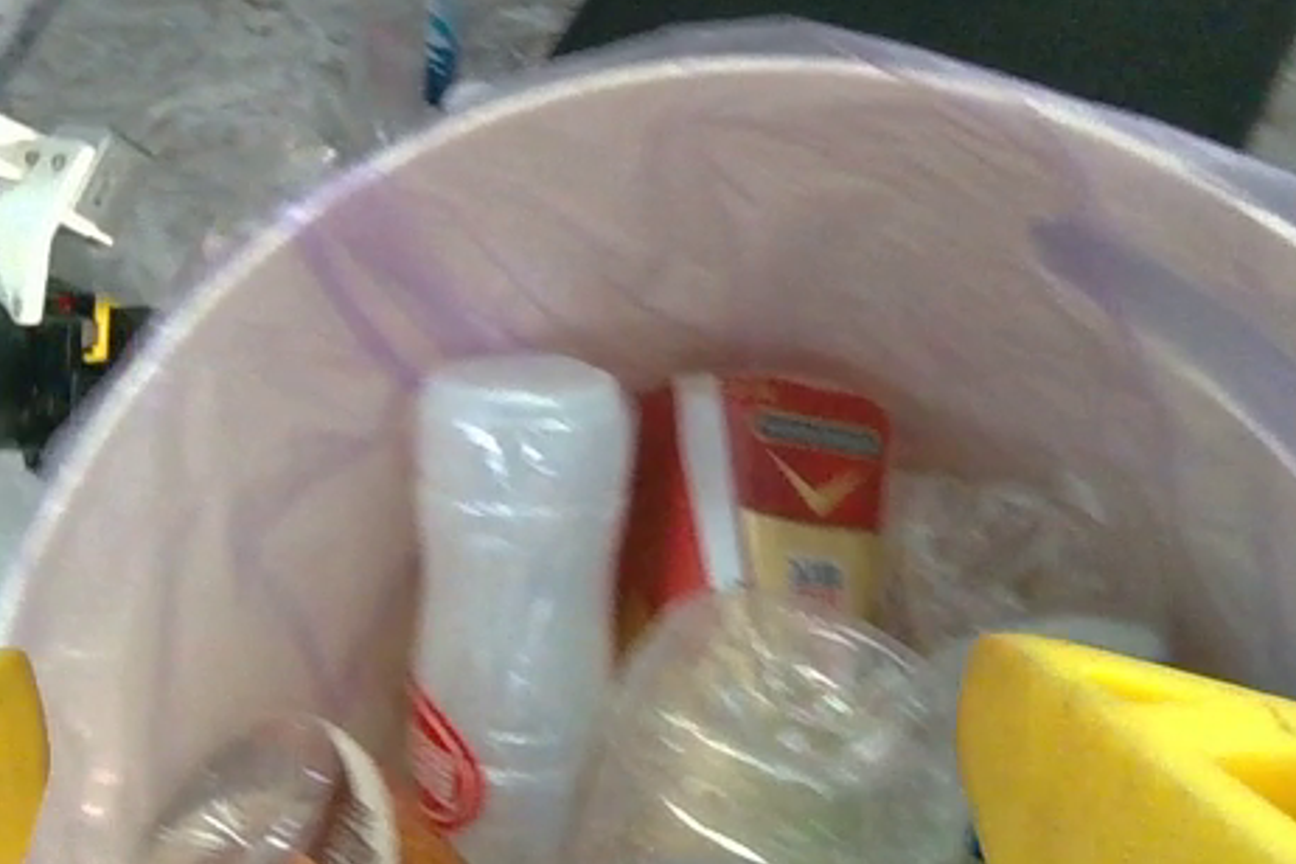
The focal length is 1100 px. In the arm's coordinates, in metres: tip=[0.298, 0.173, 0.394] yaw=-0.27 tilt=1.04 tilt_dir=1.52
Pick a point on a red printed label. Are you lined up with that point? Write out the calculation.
Red printed label: pixel (450, 784)
Spot straight below the gripper: (754, 833)
Gap right in the picture: about -0.080 m
Gap up in the picture: about 0.019 m
Picture right, in the arm's axes = (cos(yaw), sin(yaw)) = (cos(-0.27), sin(-0.27)) = (0.964, -0.267)
Picture up, in the arm's axes = (-sin(yaw), cos(yaw)) = (0.267, 0.964)
Move = gap right * picture right + gap up * picture up = -0.080 * (0.964, -0.267) + 0.019 * (0.267, 0.964) = (-0.072, 0.040) m
Goal = tip + move = (0.298, 0.173) + (-0.072, 0.040) = (0.226, 0.213) m
Distance to move = sqrt((-0.072)^2 + 0.040^2) = 0.082 m
Lined up (within 0.02 m)? 0.082 >= 0.02, so no
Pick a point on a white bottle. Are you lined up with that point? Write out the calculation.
White bottle: pixel (525, 436)
Spot straight below the gripper: (754, 833)
Gap right in the picture: about -0.043 m
Gap up in the picture: about 0.088 m
Picture right, in the arm's axes = (cos(yaw), sin(yaw)) = (cos(-0.27), sin(-0.27)) = (0.964, -0.267)
Picture up, in the arm's axes = (-sin(yaw), cos(yaw)) = (0.267, 0.964)
Move = gap right * picture right + gap up * picture up = -0.043 * (0.964, -0.267) + 0.088 * (0.267, 0.964) = (-0.018, 0.096) m
Goal = tip + move = (0.298, 0.173) + (-0.018, 0.096) = (0.280, 0.269) m
Distance to move = sqrt((-0.018)^2 + 0.096^2) = 0.098 m
Lined up (within 0.02 m)? 0.098 >= 0.02, so no
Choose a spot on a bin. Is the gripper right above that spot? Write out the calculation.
Bin: pixel (1075, 287)
Spot straight below the gripper: (754, 833)
Gap right in the picture: about 0.076 m
Gap up in the picture: about 0.092 m
Picture right, in the arm's axes = (cos(yaw), sin(yaw)) = (cos(-0.27), sin(-0.27)) = (0.964, -0.267)
Picture up, in the arm's axes = (-sin(yaw), cos(yaw)) = (0.267, 0.964)
Move = gap right * picture right + gap up * picture up = 0.076 * (0.964, -0.267) + 0.092 * (0.267, 0.964) = (0.098, 0.068) m
Goal = tip + move = (0.298, 0.173) + (0.098, 0.068) = (0.396, 0.241) m
Distance to move = sqrt(0.098^2 + 0.068^2) = 0.119 m
Lined up (within 0.02 m)? 0.119 >= 0.02, so no
